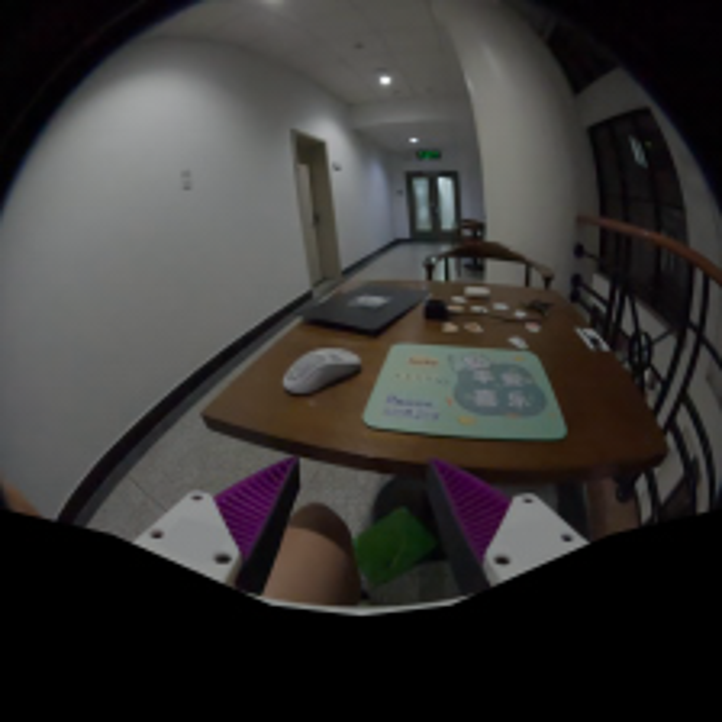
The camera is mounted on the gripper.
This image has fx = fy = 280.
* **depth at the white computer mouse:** 0.402 m.
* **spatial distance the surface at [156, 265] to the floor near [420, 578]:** 2.098 m.
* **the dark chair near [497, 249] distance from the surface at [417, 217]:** 6.183 m.
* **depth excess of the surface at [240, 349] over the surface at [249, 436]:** 1.979 m.
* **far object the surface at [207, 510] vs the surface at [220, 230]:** The surface at [220, 230].
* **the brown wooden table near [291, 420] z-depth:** 0.349 m.
